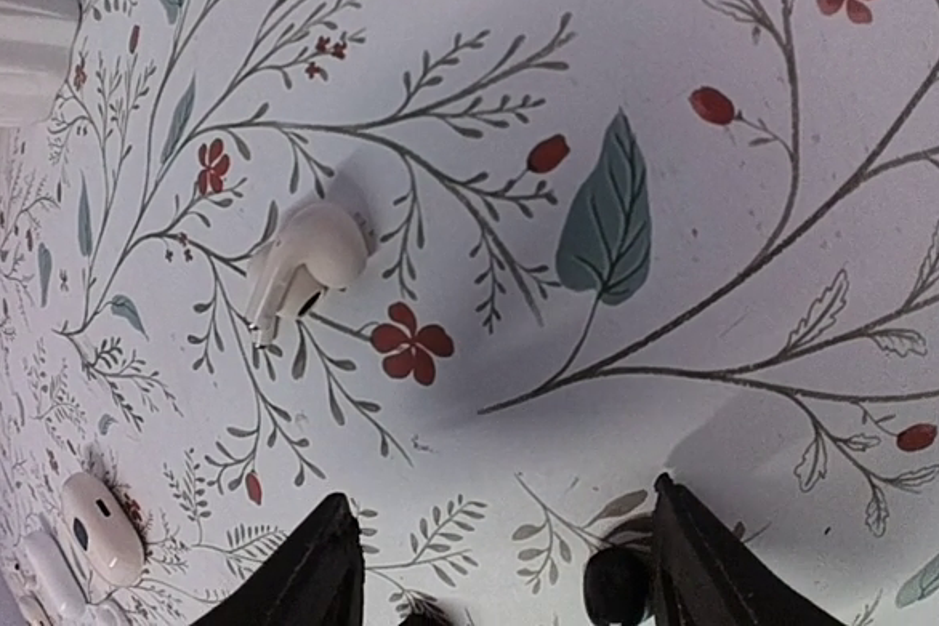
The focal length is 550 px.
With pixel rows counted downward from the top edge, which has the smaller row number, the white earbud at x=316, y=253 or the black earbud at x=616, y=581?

The white earbud

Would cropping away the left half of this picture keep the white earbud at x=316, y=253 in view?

No

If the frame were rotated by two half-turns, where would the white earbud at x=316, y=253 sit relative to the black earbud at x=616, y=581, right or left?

Left

